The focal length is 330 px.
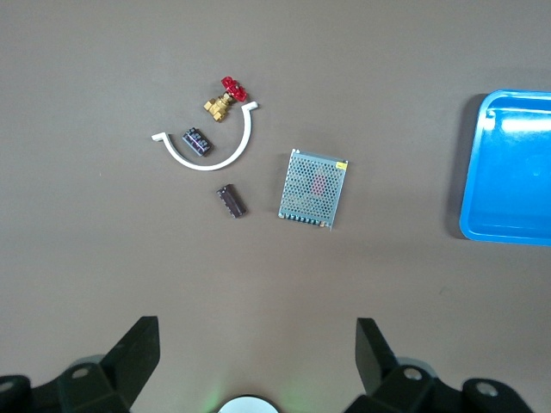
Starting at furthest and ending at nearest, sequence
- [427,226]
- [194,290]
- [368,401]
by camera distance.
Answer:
[194,290] > [427,226] > [368,401]

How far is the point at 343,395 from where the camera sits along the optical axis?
0.70m

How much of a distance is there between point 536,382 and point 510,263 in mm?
266

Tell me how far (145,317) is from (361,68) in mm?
571

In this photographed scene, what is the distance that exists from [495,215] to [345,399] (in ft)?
1.58

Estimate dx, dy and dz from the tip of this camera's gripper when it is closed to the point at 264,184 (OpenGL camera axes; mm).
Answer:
(-15, 111, -468)

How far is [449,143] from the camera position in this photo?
1.986 feet

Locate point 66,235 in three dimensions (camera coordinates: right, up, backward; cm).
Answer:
(-42.5, -5.1, -66.5)

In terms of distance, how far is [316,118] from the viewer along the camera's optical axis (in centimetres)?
60.7

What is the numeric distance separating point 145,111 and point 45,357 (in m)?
0.57

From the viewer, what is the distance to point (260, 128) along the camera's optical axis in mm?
614

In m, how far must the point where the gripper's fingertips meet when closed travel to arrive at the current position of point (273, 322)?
0.54

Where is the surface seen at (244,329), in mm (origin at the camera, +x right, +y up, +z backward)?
(-69, -247, -687)

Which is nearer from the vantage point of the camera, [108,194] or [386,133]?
[386,133]

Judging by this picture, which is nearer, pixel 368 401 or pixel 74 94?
pixel 368 401

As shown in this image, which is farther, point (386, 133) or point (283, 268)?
point (283, 268)

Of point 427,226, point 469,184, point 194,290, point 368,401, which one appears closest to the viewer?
point 368,401

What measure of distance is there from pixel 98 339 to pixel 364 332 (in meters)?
0.74

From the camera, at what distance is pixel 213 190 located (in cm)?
63.8

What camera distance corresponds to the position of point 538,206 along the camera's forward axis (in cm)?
61.6

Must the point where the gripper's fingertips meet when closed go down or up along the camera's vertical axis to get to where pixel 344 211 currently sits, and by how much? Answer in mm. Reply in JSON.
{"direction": "up", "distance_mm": 60}

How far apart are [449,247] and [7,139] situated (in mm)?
876

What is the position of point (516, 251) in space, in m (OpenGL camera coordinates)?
(0.460, -0.080, -0.636)

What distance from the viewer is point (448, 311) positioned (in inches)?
26.10

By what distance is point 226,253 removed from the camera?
2.164 ft

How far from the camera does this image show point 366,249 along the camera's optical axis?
0.65 meters

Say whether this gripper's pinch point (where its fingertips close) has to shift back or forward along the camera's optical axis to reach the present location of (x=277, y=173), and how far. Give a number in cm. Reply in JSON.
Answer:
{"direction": "forward", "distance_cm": 46.3}
